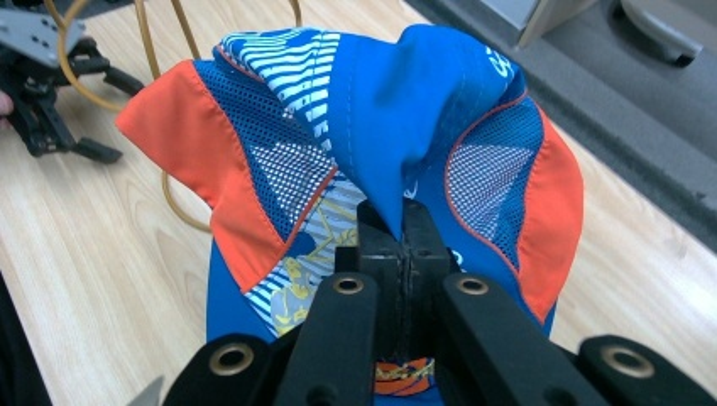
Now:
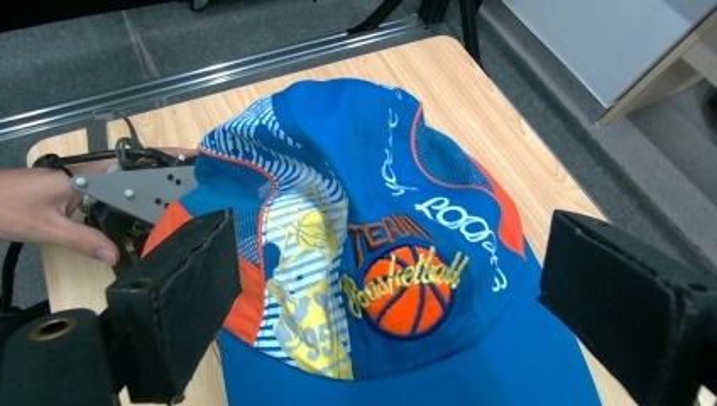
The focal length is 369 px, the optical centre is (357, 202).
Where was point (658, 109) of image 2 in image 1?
[569, 26]
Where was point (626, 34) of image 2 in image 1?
out of view
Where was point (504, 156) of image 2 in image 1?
[386, 29]
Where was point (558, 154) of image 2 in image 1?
hidden
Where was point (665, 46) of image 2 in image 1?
out of view
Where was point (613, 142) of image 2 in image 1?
[532, 61]
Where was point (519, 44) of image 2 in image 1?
out of view
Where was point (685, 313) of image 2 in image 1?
on the gripper
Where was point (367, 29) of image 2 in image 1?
out of view
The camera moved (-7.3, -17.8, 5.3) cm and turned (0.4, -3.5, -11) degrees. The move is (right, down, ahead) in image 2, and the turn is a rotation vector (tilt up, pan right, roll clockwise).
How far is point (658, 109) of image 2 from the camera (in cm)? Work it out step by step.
In image 1: (569, 26)
Lens distortion: small
Corrected for the turn = (569, 26) rotated by (-0.4, 3.5, 11) degrees = (630, 69)
Parallax in y = 69 - 109 = -40 px
Pixels from centre = 69 - 202 = -133 px
Depth = (focal length * move down - pixels from centre * move ahead) / parallax = (369 * (-17.8) - (-133) * 5.3) / (-40) = (-6568.2 - (-704.9)) / (-40) = -5863.3 / (-40) = 146.6 cm
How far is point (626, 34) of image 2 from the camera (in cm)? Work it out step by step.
In image 1: out of view, so can't triangulate
Depth by eye: about 118.4 cm
